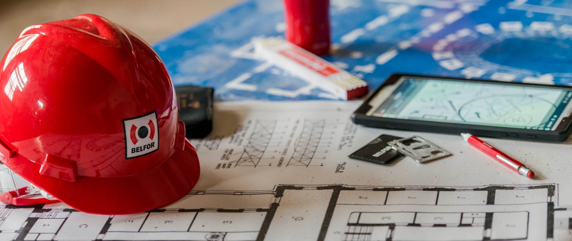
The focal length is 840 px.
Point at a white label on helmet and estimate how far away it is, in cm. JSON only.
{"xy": [141, 135], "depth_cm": 83.0}
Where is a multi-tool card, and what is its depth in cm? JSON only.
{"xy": [419, 149], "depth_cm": 91.8}
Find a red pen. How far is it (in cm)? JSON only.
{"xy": [497, 155], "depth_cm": 87.9}
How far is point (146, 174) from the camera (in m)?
0.852
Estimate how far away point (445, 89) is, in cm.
104.0
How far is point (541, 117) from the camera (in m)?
0.934
